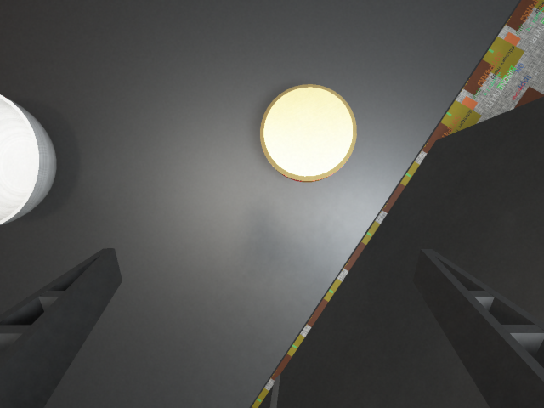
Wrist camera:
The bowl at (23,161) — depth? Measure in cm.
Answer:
32.5 cm
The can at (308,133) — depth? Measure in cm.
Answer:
26.5 cm
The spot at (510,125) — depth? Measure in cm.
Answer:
53.7 cm
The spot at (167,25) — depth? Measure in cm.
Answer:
31.0 cm
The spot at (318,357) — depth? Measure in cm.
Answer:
73.3 cm
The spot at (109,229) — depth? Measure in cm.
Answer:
32.2 cm
